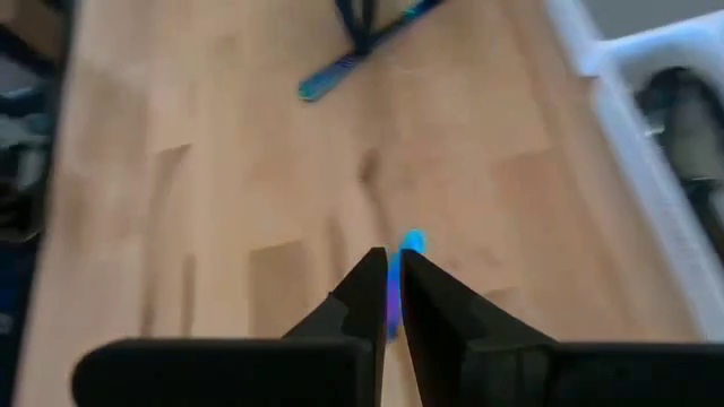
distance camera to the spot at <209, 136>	0.30 m.
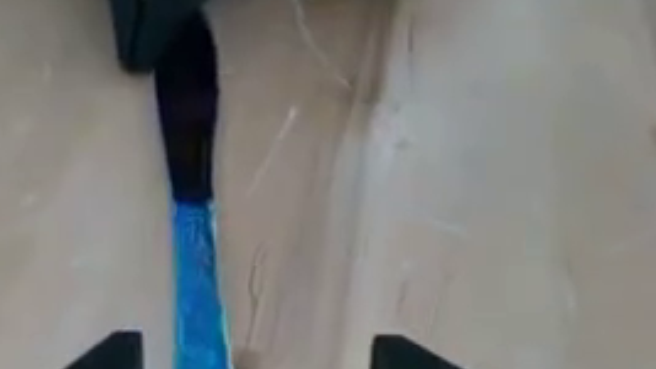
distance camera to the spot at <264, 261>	0.20 m.
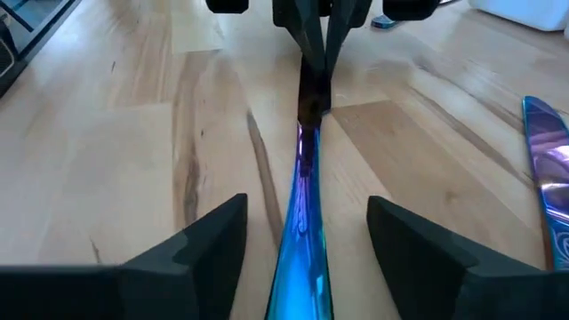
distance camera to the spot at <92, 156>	0.14 m.
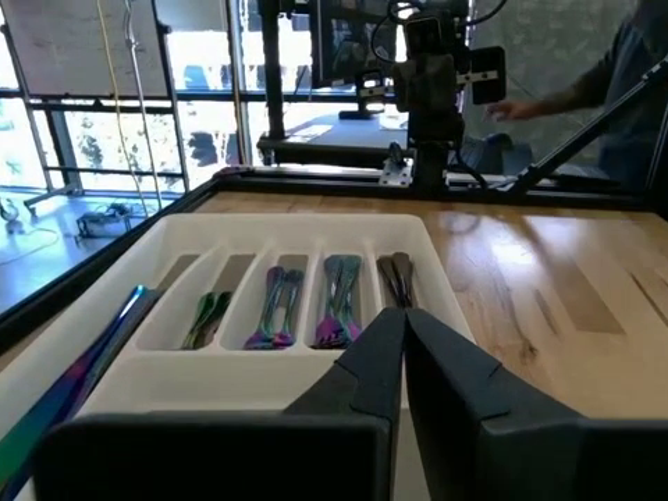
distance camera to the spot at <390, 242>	0.55 m.
